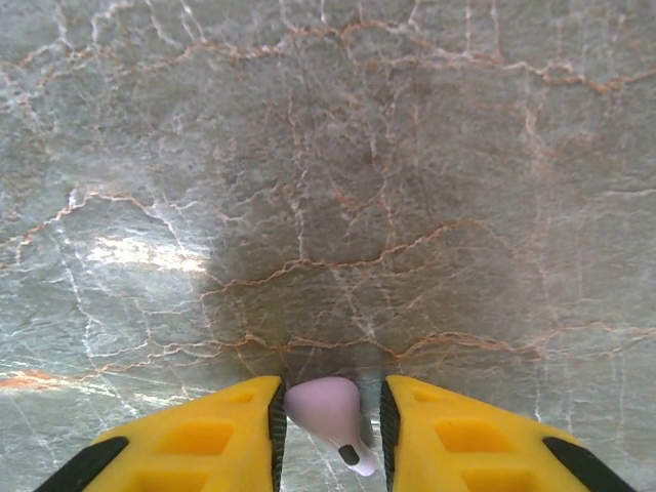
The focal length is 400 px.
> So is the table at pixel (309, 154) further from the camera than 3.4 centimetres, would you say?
Yes.
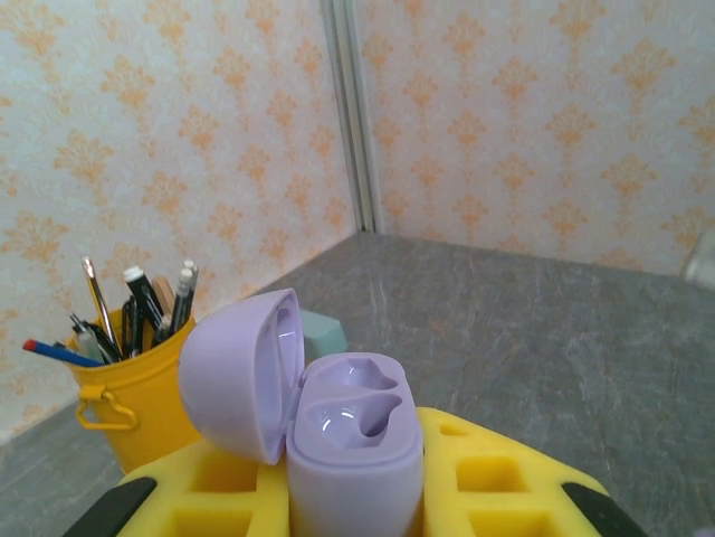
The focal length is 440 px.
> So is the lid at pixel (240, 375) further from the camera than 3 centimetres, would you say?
Yes.
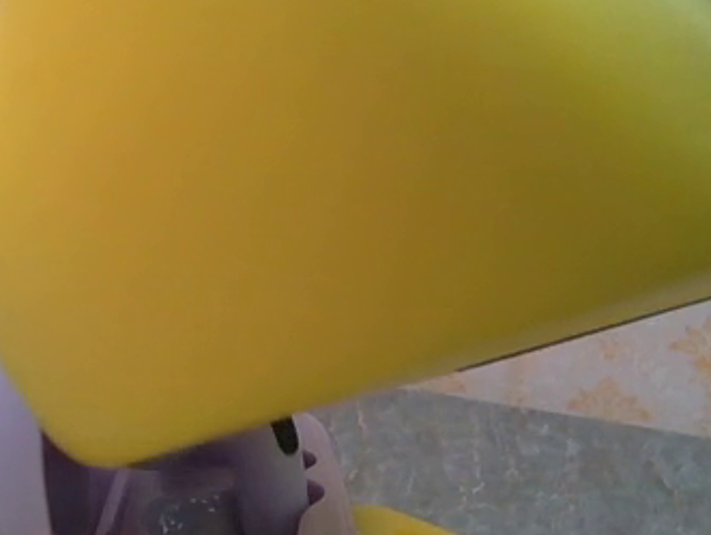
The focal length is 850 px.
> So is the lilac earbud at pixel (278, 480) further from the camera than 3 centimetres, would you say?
Yes.
